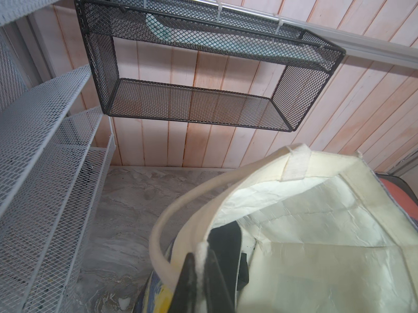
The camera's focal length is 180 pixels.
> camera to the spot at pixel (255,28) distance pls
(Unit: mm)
around 302 mm
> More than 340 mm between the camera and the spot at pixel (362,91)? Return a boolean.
true
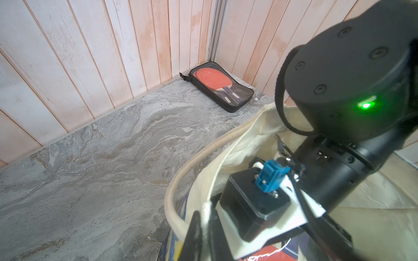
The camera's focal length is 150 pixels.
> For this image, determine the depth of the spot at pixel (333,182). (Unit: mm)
around 118 mm
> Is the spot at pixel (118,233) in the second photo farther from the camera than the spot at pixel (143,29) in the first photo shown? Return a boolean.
true
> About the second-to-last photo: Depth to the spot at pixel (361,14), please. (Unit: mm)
around 363 mm
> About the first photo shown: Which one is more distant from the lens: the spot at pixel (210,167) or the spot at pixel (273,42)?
the spot at pixel (210,167)
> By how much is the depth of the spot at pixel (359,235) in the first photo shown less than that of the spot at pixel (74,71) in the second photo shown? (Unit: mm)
140 mm
